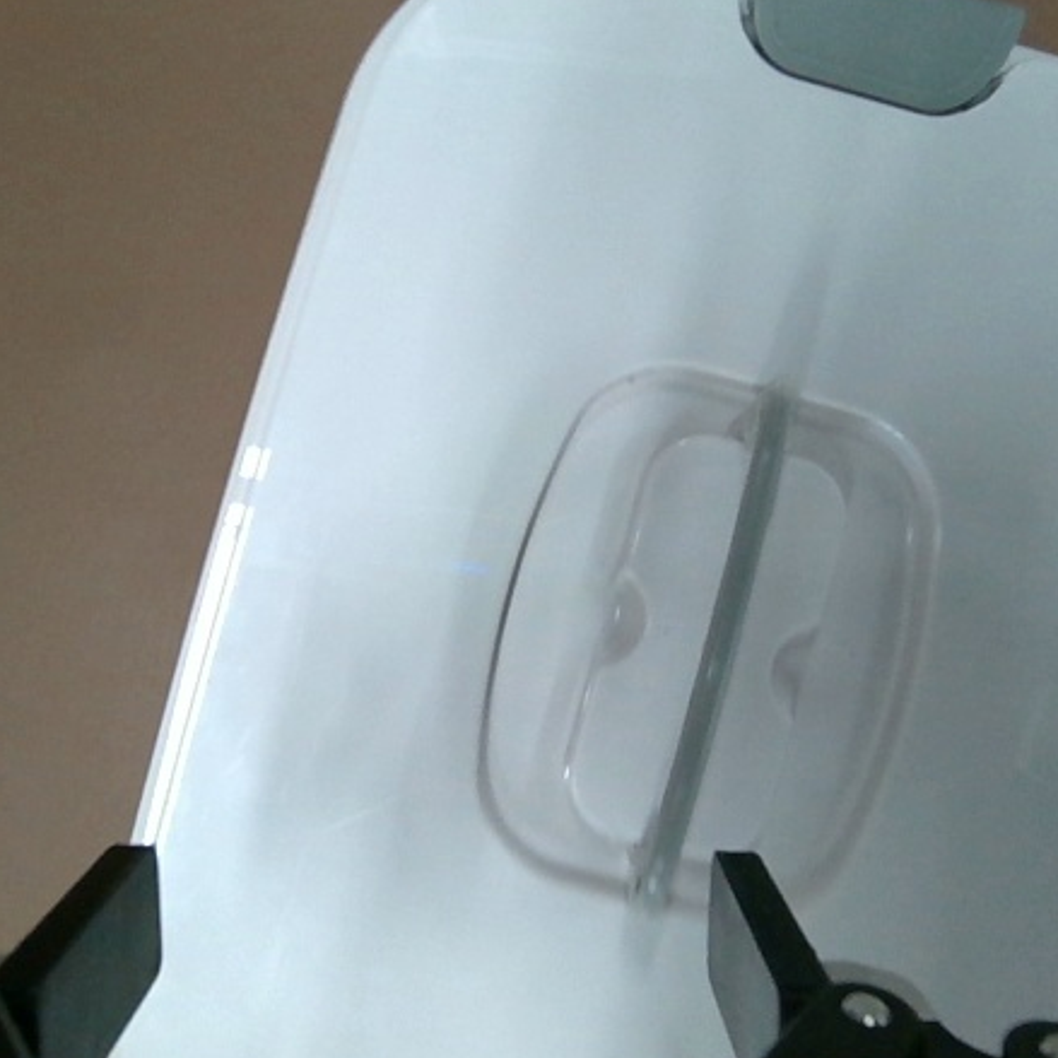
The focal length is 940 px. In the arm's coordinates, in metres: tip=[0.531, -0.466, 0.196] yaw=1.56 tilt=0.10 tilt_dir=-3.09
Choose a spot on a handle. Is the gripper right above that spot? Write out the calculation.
Handle: pixel (712, 632)
Where the gripper would land: (455, 788)
Error right in the picture ≈ 0.061 m
Error up in the picture ≈ 0.035 m
Picture right, in the arm's axes = (cos(yaw), sin(yaw)) = (cos(1.56), sin(1.56)) = (0.011, 1.000)
Picture up, in the arm's axes = (-sin(yaw), cos(yaw)) = (-1.000, 0.011)
Move = error right * picture right + error up * picture up = 0.061 * (0.011, 1.000) + 0.035 * (-1.000, 0.011) = (-0.034, 0.061) m
Goal = tip + move = (0.531, -0.466) + (-0.034, 0.061) = (0.497, -0.405) m
Distance to move = sqrt((-0.034)^2 + 0.061^2) = 0.070 m
Lined up (within 0.02 m)? 0.070 >= 0.02, so no
